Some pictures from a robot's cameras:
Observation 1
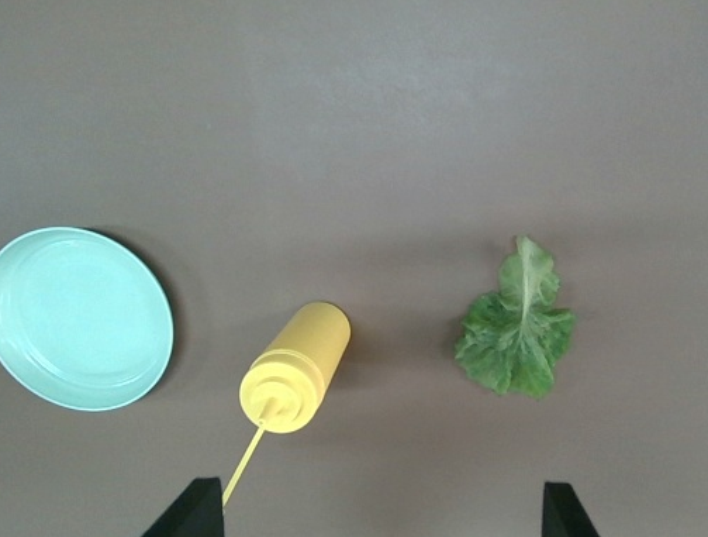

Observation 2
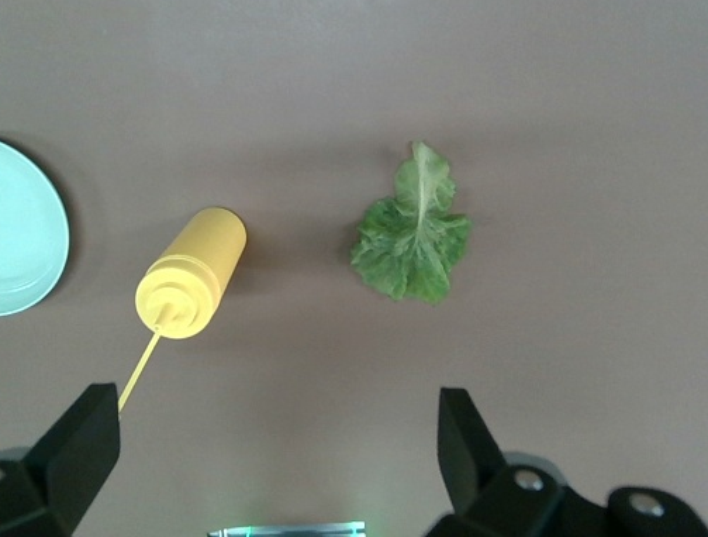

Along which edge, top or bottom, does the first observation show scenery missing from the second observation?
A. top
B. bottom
A.
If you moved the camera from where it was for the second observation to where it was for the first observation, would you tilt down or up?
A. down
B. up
B.
